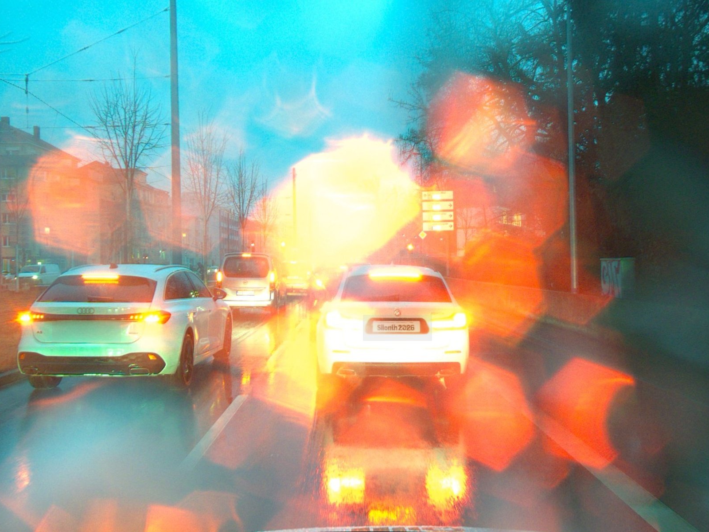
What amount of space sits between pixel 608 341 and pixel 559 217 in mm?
8039

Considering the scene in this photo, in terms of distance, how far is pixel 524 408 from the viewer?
7.68m

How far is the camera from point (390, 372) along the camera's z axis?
25.6 ft

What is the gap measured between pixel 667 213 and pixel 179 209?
52.8 feet

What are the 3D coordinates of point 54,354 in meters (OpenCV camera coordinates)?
(-3.12, 0.87, 7.54)

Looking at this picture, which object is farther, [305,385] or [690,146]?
[690,146]

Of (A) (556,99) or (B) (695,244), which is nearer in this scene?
(B) (695,244)

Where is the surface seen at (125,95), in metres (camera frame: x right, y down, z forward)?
(-6.02, -4.27, 18.95)

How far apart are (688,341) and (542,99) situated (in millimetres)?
11256

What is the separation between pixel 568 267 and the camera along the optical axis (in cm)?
2048

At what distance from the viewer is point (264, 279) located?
20.5m

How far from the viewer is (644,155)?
1215cm

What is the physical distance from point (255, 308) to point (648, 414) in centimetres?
1193

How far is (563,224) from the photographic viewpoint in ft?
65.1

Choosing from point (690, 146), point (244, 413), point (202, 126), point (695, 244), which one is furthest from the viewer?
point (202, 126)

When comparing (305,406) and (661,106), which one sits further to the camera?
(661,106)

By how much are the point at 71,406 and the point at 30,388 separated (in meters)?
0.45

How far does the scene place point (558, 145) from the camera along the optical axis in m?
19.2

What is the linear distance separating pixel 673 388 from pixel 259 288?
13.7 metres

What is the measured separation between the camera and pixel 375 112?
132 ft

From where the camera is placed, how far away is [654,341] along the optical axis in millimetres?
11173

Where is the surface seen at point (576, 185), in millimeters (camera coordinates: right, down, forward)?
(5374, -1856, 17180)

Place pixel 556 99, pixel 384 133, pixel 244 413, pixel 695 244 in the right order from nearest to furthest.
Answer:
1. pixel 244 413
2. pixel 695 244
3. pixel 556 99
4. pixel 384 133
